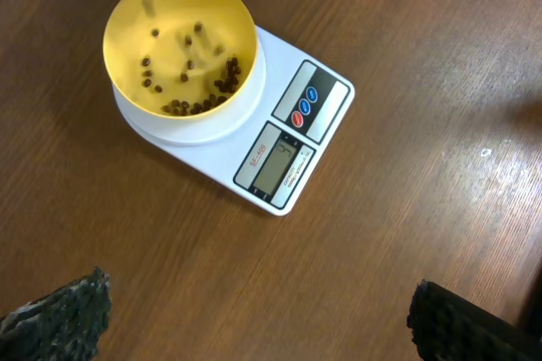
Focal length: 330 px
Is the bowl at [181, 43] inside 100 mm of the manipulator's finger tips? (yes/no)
No

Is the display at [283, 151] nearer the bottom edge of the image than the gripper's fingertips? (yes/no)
No

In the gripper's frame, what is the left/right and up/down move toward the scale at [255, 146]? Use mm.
9 mm to the left, then 35 mm down

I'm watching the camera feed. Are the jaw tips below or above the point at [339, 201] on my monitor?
Below

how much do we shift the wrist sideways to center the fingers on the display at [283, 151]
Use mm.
17 mm to the right

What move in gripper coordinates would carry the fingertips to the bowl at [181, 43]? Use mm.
77 mm to the left, then 54 mm up, then 253 mm forward

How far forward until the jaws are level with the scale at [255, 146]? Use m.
Approx. 0.221 m

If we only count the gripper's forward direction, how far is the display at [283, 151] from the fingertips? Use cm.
Approx. 22.2 cm

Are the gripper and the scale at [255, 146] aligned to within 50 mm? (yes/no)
Yes

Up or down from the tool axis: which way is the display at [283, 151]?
Down

